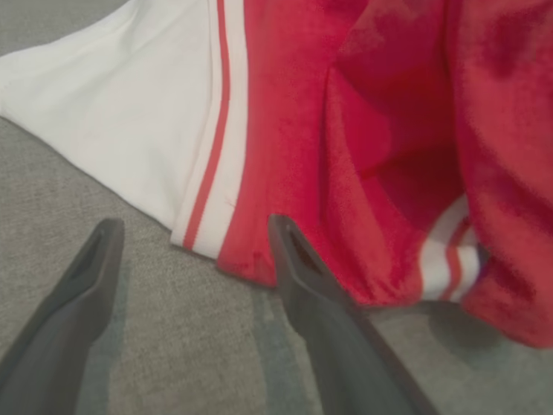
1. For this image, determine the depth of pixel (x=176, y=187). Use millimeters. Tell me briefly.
The scene depth at pixel (x=176, y=187) is 118mm.
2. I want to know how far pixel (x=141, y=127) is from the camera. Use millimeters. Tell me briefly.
The distance from the camera to pixel (x=141, y=127) is 126mm.
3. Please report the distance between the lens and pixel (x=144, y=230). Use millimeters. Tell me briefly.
The distance from the camera to pixel (x=144, y=230) is 111mm.
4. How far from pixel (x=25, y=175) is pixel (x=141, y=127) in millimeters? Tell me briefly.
Pixel (x=25, y=175) lies at a distance from pixel (x=141, y=127) of about 43mm.
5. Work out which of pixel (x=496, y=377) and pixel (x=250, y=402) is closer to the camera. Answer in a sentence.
Pixel (x=496, y=377) and pixel (x=250, y=402) differ in depth, and the closer of them is pixel (x=250, y=402).
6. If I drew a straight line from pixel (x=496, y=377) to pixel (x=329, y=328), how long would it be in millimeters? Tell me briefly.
The distance of pixel (x=496, y=377) from pixel (x=329, y=328) is about 82mm.
